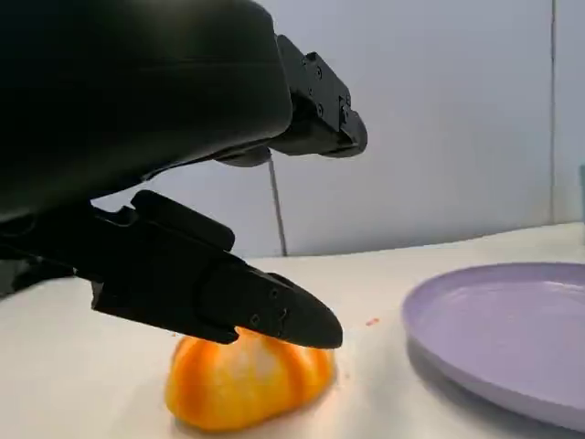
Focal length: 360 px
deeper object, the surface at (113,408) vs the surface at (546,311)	the surface at (546,311)
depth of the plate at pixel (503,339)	24.0 cm
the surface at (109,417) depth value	21.8 cm
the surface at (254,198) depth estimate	56.3 cm
